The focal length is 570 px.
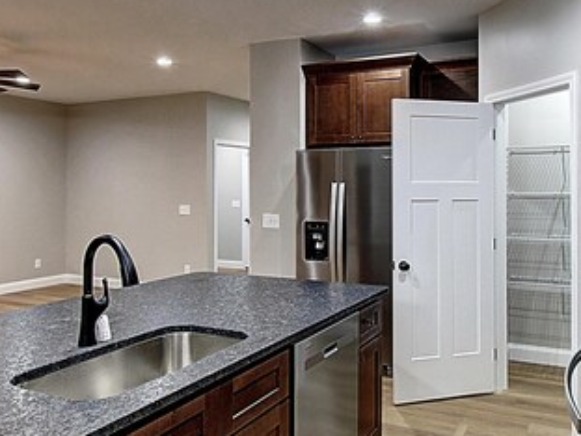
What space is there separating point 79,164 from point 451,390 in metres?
6.58

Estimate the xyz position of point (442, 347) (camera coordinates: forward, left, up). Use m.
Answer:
(3.75, -1.02, -0.86)

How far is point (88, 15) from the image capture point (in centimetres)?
429

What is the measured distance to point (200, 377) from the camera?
1.60 meters

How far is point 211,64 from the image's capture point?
5861 millimetres

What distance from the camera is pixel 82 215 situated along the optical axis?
8552 millimetres

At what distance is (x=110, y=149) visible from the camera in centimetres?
826

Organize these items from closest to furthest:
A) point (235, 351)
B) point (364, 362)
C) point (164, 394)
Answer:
point (164, 394), point (235, 351), point (364, 362)

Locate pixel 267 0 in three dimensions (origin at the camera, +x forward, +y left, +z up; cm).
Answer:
(385, 15, 148)

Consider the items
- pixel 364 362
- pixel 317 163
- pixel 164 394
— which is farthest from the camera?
pixel 317 163

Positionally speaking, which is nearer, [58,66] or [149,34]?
[149,34]

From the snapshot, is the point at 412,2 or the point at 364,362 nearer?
the point at 364,362

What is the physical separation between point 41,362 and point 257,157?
3.42 metres

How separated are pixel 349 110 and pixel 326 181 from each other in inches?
24.8

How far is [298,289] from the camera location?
2.89 meters

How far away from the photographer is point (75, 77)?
21.6 ft

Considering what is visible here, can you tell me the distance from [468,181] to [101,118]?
20.1 ft

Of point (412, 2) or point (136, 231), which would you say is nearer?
point (412, 2)

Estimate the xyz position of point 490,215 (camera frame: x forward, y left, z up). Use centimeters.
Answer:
(376, -137, 2)

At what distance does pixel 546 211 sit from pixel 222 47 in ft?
10.3

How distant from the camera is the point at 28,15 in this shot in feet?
14.1

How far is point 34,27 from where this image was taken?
461 centimetres

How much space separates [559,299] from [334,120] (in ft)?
7.62
